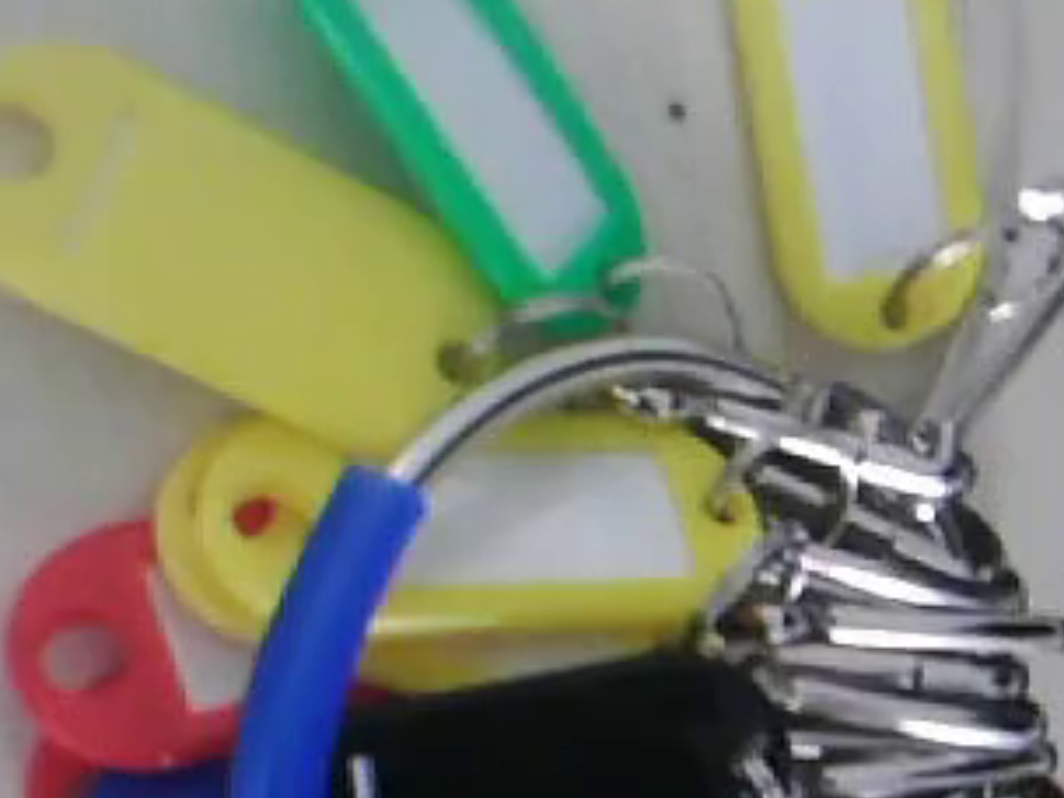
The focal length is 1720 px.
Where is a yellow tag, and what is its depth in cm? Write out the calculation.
Location: (106, 194)
Edge pixels: (143, 356), (262, 130)
Size in the image = sqrt((262 - 143)^2 + (356 - 130)^2) = 255 px
Real size: about 2.1 cm
Depth = focal length * real size / size in the image = 1720 * 2.1 / 255 = 14.2 cm
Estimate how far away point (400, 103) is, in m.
0.141
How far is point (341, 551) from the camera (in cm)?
12.7
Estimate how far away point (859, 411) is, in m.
0.163
